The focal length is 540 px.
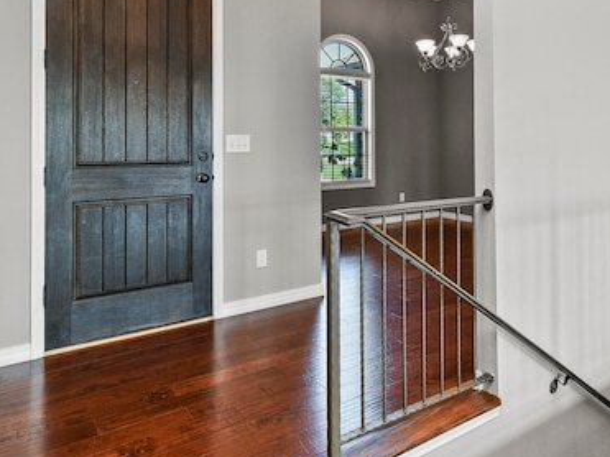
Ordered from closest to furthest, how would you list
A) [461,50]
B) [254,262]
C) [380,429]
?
[380,429] → [254,262] → [461,50]

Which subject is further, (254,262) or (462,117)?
(462,117)

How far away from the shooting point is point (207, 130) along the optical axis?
11.3 feet

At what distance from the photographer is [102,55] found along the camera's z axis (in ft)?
10.1

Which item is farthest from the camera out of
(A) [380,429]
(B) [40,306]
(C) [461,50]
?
(C) [461,50]

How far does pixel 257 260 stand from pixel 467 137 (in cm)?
439

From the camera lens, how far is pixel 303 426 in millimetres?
2239

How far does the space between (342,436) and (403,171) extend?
5.44 m

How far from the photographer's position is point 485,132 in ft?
7.82

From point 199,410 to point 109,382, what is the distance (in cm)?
59

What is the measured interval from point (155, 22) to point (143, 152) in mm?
764

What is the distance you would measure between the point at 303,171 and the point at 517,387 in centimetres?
205

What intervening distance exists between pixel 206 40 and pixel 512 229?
7.16 feet

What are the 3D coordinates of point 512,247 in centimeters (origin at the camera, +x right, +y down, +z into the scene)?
(99, 9, 247)

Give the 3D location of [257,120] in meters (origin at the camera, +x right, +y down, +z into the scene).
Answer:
(-0.31, -0.73, 3.63)

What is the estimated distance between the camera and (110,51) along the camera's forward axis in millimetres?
3095

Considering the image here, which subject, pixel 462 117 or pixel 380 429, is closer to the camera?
pixel 380 429

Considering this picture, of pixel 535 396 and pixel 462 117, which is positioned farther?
pixel 462 117

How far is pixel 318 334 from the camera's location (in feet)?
10.7

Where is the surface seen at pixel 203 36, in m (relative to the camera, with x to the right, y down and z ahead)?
(-0.62, -1.19, 3.37)

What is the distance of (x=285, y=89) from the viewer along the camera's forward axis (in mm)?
3726

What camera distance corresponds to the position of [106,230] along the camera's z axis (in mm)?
3208

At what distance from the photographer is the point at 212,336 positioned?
3291 mm
